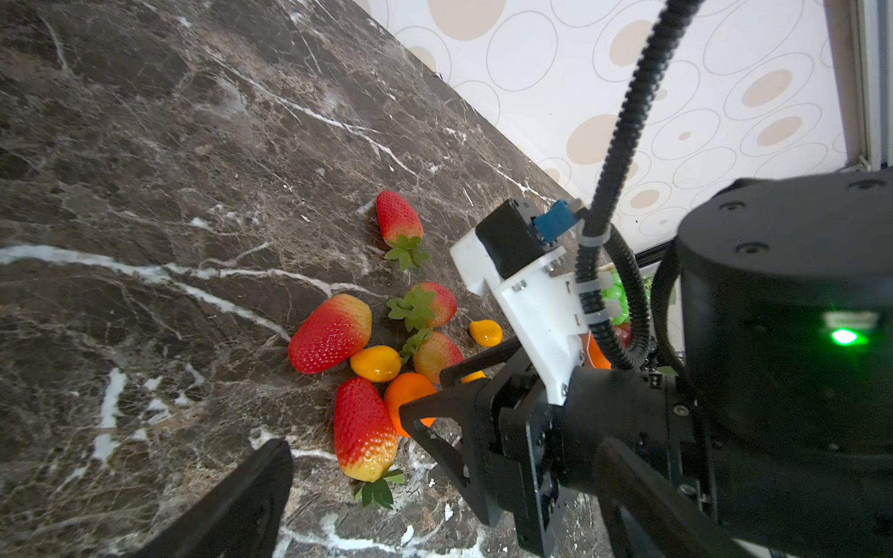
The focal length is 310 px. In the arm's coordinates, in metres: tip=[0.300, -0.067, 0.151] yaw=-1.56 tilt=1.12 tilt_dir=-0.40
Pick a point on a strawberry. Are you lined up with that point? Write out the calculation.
Strawberry: at (330, 338)
Going straight down, the gripper lands at: (290, 462)
Offset right in the picture ~ 0.003 m
Offset up in the picture ~ 0.067 m
Picture right, in the arm's axes = (cos(yaw), sin(yaw)) = (cos(-1.56), sin(-1.56)) = (0.011, -1.000)
Picture up, in the arm's axes = (-sin(yaw), cos(yaw)) = (1.000, 0.011)
Move = offset right * picture right + offset up * picture up = 0.003 * (0.011, -1.000) + 0.067 * (1.000, 0.011) = (0.067, -0.002) m
New position = tip + move = (0.300, -0.067) + (0.067, -0.002) = (0.367, -0.069) m
Length of the move = sqrt(0.067**2 + (-0.002)**2) = 0.067 m
Lined up (within 0.02 m)? 0.067 >= 0.02, so no
